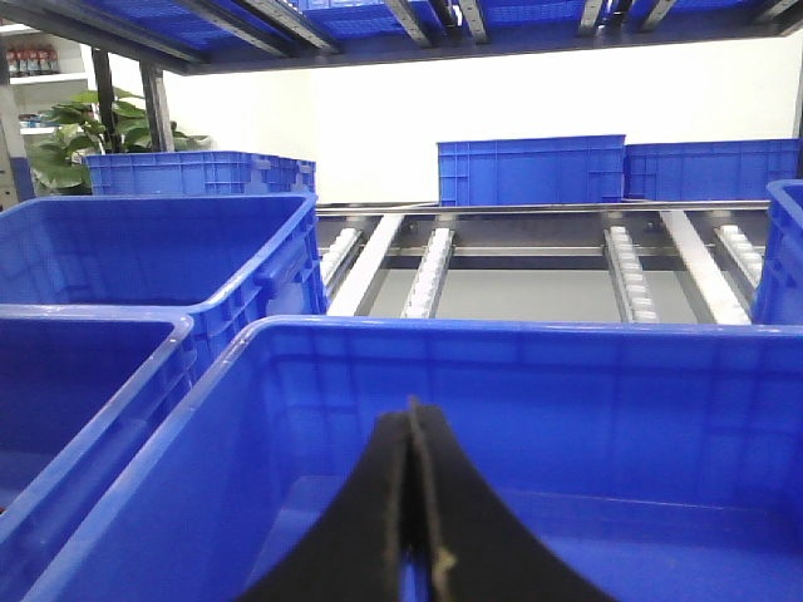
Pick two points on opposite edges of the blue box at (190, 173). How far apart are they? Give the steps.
True size ≈ 64.9 cm
Opposite edges: (90, 173), (314, 173)
Size in the image = 314 - 90 = 224 px
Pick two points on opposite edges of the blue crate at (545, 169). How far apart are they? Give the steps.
True size ≈ 41.9 cm
Opposite edges: (439, 175), (621, 168)
Size in the image = √((621 - 439)² + (175 - 168)²) = 182 px
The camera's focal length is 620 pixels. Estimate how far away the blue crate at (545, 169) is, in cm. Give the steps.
Distance from the camera = focal length · true size / size in the image = 620 · 41.9 / 182 = 142.7 cm
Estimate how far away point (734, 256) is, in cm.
93.3
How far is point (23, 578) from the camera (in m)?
0.324
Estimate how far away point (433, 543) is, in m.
0.074
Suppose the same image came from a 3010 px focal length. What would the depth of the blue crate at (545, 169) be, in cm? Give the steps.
Distance from the camera = focal length · true size / size in the image = 3010 · 41.9 / 182 = 693.0 cm
